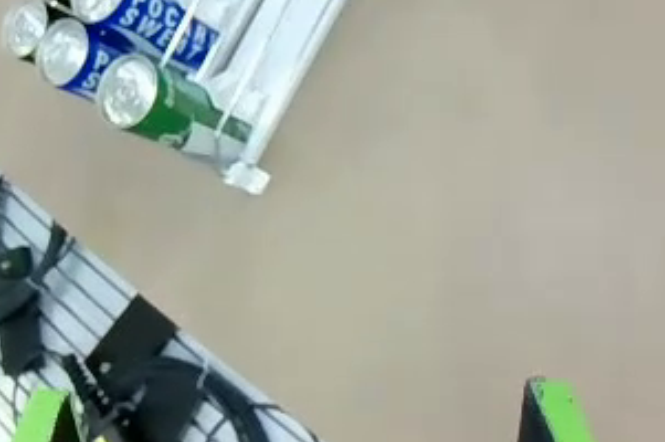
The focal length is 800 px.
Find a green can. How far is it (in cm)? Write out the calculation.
Location: (146, 98)
Edges: (159, 141), (187, 81)
Size in the image = √((187 − 159)² + (141 − 81)²) = 66 px
Physical size ≈ 4.6 cm
Depth = focal length × physical size ÷ size in the image = 800 × 4.6 ÷ 66 = 55.8 cm
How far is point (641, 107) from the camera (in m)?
0.52
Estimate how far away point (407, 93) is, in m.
0.60
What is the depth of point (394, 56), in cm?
60.9
